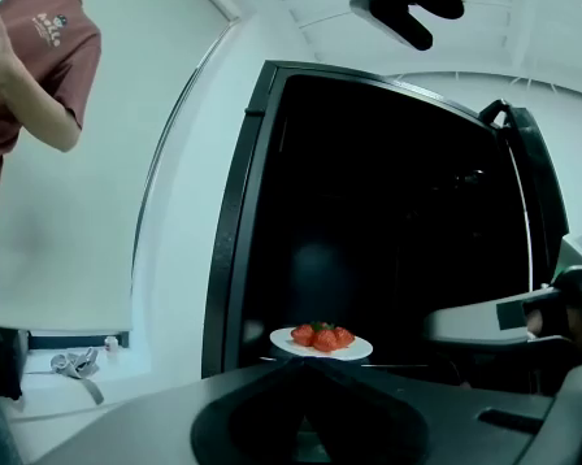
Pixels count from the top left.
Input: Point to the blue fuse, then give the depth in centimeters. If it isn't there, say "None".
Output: None
Input: what is distance of the plate to the camera
No need to be exact. Reply in plain English. If it isn't there, say "None".
Output: By my estimate, the plate is 21 cm from the camera.
